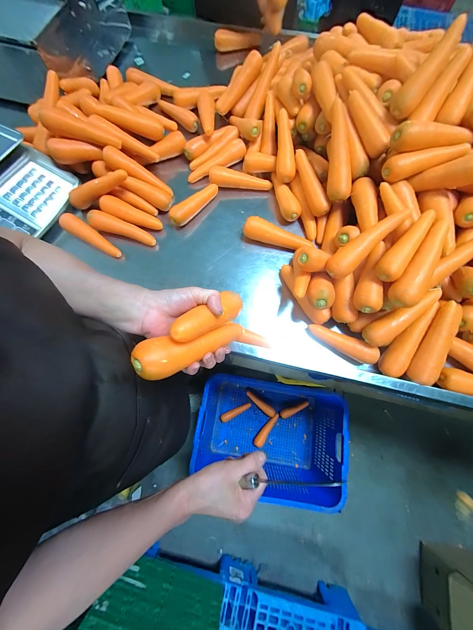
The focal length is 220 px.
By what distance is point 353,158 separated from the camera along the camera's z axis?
0.475 meters

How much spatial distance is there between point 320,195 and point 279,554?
1.386 metres

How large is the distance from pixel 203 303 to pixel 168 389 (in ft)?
0.844

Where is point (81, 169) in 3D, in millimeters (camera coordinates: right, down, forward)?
(-436, -409, 613)

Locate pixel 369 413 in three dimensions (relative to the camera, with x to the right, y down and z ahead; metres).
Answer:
(0.657, 0.489, 1.079)

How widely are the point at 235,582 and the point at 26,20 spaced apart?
1958 millimetres

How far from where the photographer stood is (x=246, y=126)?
1.974 ft

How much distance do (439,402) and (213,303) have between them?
478mm

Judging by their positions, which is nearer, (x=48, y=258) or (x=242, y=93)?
(x=48, y=258)

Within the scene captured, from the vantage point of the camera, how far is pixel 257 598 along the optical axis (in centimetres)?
81.9

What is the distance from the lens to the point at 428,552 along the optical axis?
903mm

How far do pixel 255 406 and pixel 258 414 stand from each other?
4.2 centimetres

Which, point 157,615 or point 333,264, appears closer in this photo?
point 333,264

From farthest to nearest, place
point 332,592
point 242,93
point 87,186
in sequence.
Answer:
1. point 332,592
2. point 242,93
3. point 87,186

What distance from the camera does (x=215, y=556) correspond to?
3.073 ft

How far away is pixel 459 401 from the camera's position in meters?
0.417

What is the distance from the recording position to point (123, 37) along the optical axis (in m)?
0.813

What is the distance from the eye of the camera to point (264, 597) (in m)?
0.815

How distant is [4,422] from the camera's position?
16.5 centimetres

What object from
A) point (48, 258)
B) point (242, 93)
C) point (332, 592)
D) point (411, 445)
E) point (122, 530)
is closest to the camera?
point (122, 530)

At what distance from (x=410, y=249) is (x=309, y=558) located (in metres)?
1.299

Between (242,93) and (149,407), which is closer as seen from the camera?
(149,407)

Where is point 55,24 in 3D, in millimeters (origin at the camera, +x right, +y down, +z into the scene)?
(-491, -788, 592)
